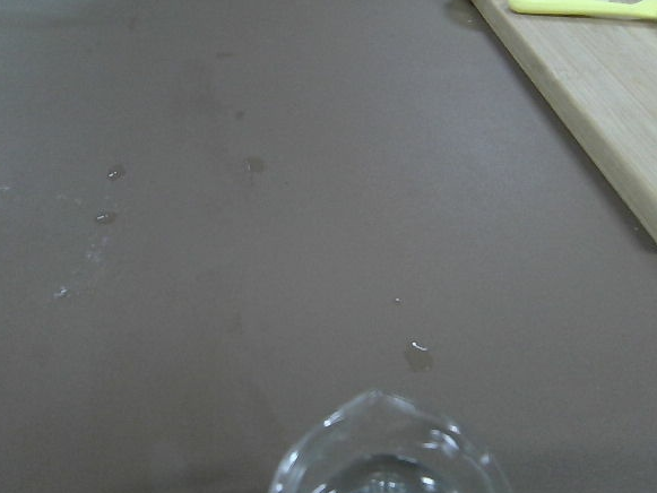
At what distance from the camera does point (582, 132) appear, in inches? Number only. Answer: 12.3
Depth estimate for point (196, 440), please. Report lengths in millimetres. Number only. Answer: 191
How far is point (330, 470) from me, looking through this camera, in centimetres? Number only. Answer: 17.8
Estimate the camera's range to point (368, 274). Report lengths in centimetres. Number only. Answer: 24.6
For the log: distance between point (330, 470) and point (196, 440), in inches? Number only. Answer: 2.0
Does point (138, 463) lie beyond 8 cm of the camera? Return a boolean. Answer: True
